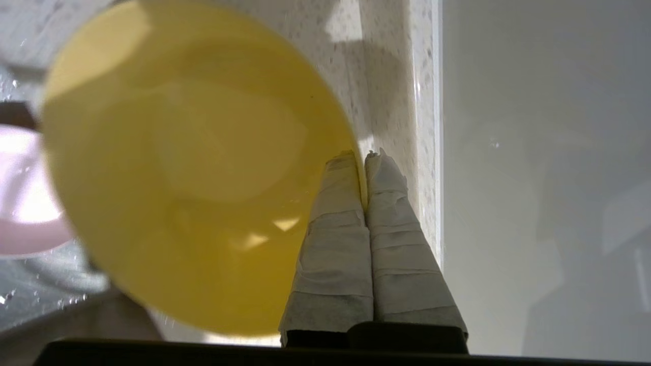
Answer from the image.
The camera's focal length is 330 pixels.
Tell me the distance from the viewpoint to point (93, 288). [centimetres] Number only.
37.6
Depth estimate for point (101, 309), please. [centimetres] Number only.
38.0
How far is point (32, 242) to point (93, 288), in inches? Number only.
3.3
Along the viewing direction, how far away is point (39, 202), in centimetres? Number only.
33.6
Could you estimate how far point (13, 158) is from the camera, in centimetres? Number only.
31.8
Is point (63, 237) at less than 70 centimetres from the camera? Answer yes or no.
yes
